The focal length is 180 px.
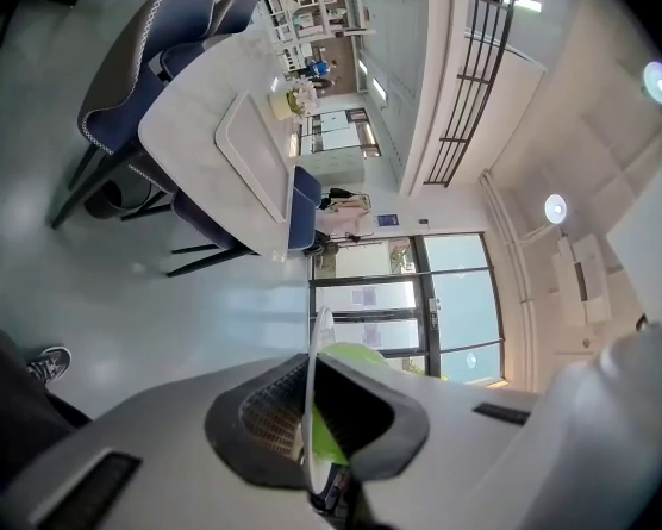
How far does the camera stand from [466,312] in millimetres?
3574

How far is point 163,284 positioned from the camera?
765mm

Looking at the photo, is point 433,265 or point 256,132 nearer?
point 256,132

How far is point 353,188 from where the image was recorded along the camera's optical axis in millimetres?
4439

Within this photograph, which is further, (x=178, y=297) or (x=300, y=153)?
(x=300, y=153)

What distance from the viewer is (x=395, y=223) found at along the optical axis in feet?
13.476

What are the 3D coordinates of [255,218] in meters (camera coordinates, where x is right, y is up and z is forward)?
(-0.218, 0.138, 0.488)

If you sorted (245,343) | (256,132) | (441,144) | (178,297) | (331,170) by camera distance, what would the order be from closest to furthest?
(256,132) < (178,297) < (245,343) < (441,144) < (331,170)

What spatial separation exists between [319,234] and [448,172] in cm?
349.7

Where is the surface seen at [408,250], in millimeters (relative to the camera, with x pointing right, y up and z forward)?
(1828, 337, 4110)

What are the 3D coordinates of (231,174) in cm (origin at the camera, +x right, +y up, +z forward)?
(-23.6, 22.3, 37.2)

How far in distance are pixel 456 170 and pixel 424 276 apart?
2.707 meters

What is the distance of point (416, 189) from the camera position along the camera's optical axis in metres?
4.085

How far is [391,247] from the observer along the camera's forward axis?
416.8cm

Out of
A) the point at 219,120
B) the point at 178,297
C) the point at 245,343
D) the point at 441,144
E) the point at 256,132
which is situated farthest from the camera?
the point at 441,144

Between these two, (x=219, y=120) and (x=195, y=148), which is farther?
(x=219, y=120)

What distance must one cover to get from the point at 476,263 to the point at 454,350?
2115 mm

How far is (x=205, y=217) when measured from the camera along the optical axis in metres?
0.632

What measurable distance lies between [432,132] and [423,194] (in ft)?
5.837

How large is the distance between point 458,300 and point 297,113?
4526mm

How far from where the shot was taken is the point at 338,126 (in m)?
4.601

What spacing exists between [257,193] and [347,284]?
3.701 meters

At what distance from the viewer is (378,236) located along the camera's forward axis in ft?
13.507
